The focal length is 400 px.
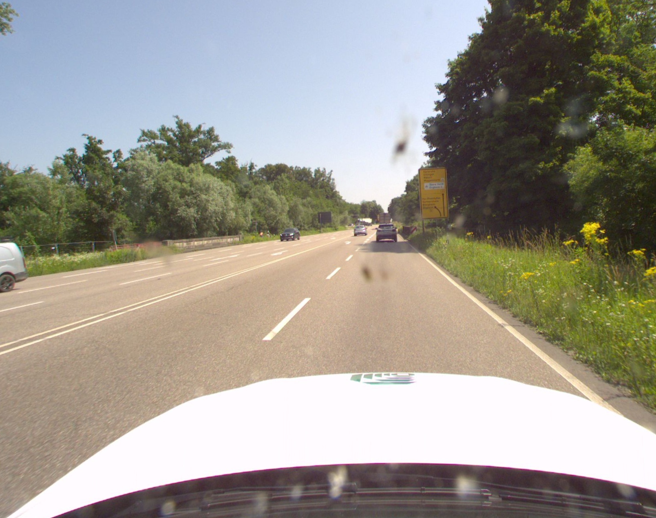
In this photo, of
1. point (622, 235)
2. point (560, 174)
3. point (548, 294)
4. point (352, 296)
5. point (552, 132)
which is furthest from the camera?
point (552, 132)

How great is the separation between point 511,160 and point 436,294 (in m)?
15.8

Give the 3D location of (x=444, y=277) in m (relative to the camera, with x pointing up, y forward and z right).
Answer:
(-0.52, 11.03, 3.38)

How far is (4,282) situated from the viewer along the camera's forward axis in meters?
15.8

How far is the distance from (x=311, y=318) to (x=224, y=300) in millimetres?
2852

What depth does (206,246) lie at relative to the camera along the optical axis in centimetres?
4802

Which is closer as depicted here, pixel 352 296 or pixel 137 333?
pixel 137 333

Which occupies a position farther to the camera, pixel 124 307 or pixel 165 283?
pixel 165 283

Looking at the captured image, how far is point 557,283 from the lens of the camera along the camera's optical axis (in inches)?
276

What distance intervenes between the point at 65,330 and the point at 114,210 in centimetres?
3804

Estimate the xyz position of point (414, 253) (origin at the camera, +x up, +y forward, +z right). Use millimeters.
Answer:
(269, 19694, 4456)

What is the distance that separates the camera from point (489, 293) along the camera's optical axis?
319 inches

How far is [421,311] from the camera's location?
22.9ft

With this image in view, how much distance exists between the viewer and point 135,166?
57.0 meters

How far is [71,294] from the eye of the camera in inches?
514

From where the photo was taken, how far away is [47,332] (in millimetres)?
7144

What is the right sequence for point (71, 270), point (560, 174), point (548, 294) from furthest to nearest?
point (71, 270)
point (560, 174)
point (548, 294)

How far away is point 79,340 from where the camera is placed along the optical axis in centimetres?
628

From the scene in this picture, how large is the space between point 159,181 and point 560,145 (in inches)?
2063

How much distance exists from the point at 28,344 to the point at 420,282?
307 inches

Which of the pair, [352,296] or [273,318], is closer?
[273,318]

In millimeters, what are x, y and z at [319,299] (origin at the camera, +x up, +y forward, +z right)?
(-819, 8423, -109)

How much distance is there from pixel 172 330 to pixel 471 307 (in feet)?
16.5
